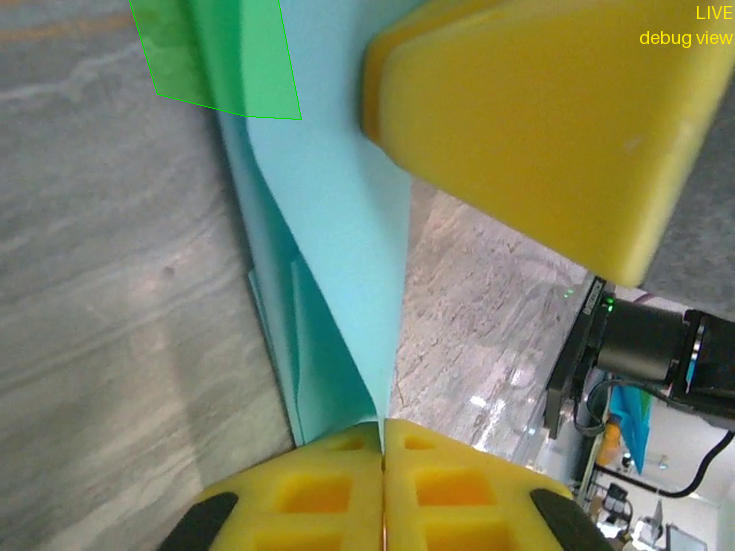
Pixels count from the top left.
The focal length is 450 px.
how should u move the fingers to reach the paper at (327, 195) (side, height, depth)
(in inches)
left by 0.3 inches, then up by 2.1 inches, then back by 0.1 inches
